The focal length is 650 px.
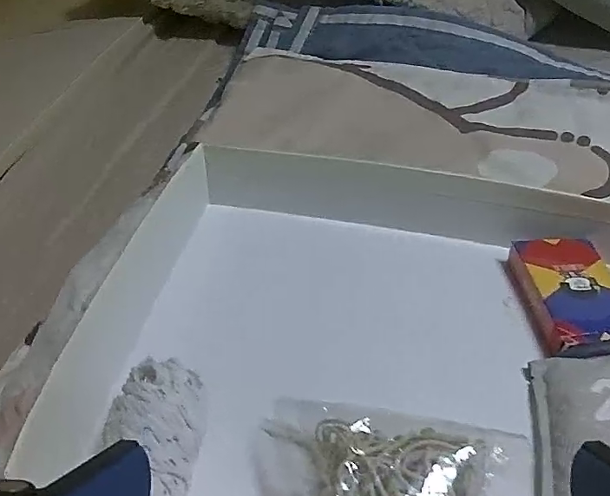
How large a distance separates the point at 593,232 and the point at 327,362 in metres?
0.206

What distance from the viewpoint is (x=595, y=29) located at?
0.734 m

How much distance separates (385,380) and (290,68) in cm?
34.5

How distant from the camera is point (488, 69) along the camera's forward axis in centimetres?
60.2

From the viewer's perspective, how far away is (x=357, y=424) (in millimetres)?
296

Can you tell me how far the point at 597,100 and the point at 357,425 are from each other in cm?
41.7

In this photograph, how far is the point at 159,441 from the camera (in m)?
0.277

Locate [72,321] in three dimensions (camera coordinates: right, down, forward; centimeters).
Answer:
(-13.8, 4.1, 36.6)

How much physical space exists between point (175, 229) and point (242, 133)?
0.126m

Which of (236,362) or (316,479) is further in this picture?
(236,362)

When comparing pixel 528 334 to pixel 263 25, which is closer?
pixel 528 334

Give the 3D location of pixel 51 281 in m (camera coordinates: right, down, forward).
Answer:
(-0.185, 0.022, 0.448)

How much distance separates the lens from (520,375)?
351mm

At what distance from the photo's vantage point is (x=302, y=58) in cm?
62.4

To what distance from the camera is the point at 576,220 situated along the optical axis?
16.28 inches

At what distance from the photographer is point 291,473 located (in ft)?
0.999

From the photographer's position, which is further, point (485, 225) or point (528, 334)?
point (485, 225)

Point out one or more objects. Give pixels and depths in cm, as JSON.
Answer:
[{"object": "white box", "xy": [423, 192], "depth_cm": 43.2}]
